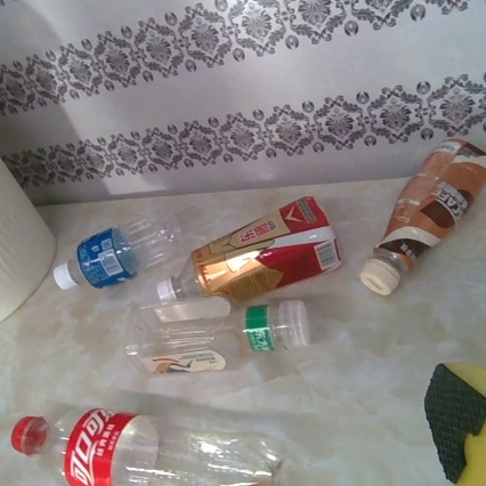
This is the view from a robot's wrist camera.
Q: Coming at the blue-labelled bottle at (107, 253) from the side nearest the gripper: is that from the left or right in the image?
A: right
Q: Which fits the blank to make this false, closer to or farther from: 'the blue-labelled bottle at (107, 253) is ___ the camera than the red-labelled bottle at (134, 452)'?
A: closer to
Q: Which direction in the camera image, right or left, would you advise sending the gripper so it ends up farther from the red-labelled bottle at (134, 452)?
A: right
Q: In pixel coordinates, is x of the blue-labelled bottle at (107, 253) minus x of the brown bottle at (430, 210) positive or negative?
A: negative
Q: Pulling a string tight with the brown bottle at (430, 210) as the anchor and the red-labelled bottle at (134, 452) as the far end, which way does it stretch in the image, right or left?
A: left
